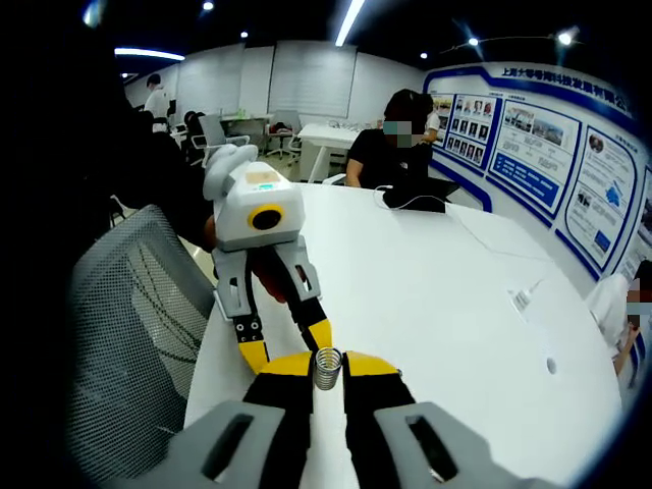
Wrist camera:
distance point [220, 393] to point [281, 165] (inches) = 153.3
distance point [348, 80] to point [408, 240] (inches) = 172.1
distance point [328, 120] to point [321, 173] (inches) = 88.6
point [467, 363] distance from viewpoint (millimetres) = 231
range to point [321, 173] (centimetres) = 234.0
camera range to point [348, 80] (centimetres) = 325.8
